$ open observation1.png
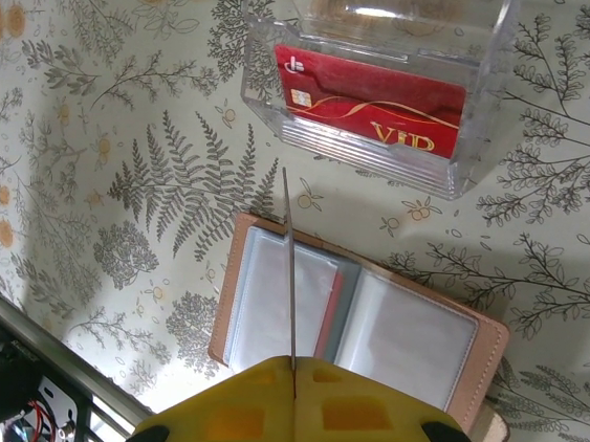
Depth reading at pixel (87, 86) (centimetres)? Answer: 31.9 cm
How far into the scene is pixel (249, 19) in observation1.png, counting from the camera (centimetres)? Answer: 23.7 cm
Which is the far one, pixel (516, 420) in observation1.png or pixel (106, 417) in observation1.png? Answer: Pixel (106, 417) in observation1.png
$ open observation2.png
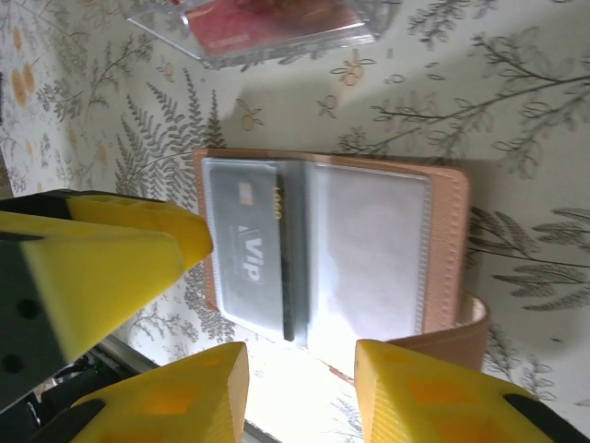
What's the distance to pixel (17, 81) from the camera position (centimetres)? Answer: 39.4 cm
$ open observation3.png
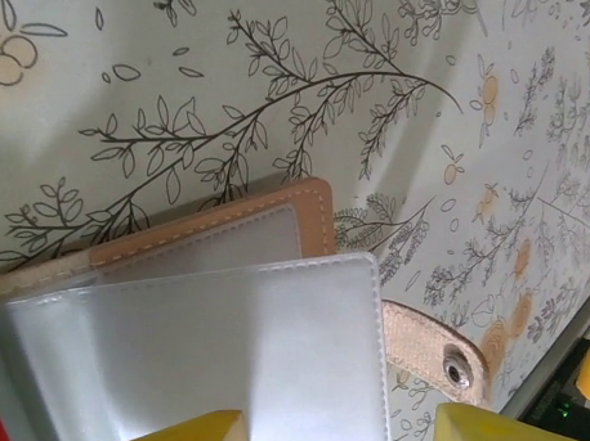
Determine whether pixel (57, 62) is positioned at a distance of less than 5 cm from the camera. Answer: No
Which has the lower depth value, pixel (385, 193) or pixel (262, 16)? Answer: Pixel (262, 16)
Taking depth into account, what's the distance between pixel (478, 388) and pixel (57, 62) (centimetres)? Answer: 11.0 cm
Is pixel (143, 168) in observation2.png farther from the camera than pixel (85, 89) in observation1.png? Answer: No
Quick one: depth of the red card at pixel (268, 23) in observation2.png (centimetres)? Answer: 14.5 cm
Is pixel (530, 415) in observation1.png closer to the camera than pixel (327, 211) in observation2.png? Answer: No
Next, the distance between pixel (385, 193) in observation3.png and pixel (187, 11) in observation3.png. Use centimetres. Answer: 8.5 cm
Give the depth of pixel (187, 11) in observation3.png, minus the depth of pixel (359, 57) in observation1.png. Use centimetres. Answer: -5.7 cm
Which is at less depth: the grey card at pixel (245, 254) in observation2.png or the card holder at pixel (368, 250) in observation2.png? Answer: The card holder
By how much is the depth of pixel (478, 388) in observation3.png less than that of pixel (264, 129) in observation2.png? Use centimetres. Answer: 6.6 cm
